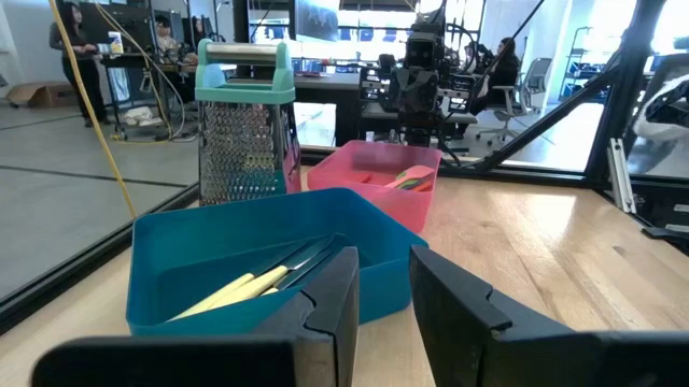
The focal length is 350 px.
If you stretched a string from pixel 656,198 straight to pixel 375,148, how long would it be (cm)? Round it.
56 cm

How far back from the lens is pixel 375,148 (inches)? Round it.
29 in

